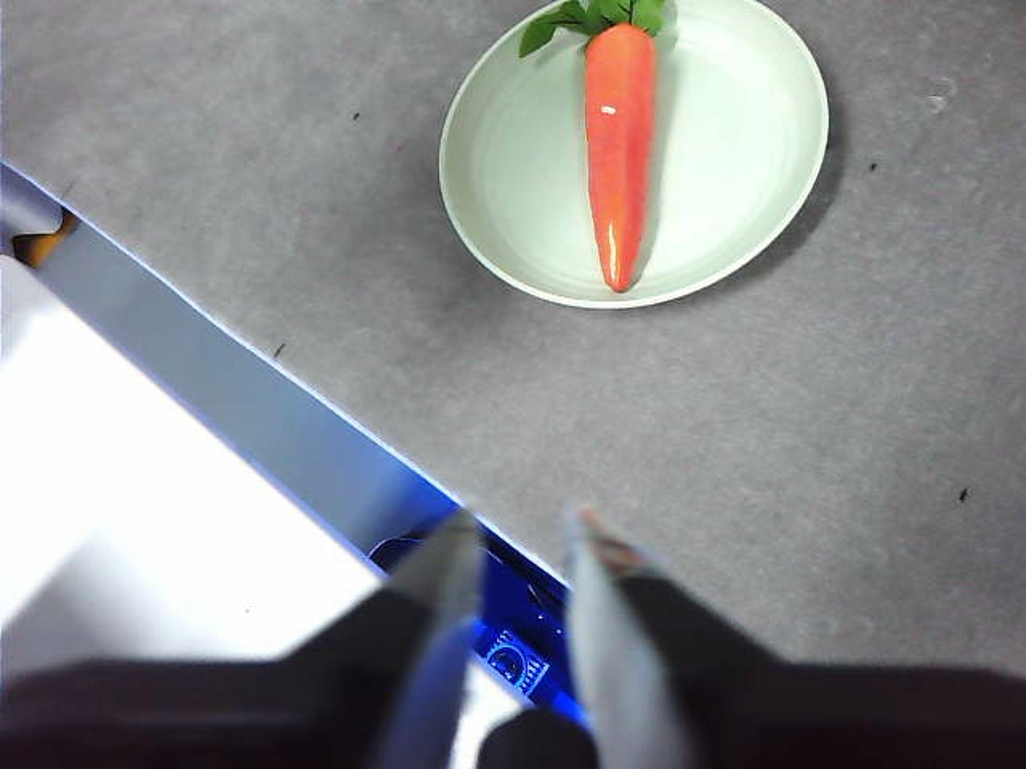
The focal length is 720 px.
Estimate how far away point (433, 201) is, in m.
0.420
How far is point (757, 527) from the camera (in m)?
0.321
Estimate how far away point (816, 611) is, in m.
0.304
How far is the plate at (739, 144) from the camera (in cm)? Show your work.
Physical size ≈ 19.6 cm
Edges: (439, 160), (824, 149)
Size in the image = sqrt((824 - 439)^2 + (160 - 149)^2) = 385 px
Depth = focal length * physical size / size in the image = 720 * 19.6 / 385 = 36.7 cm
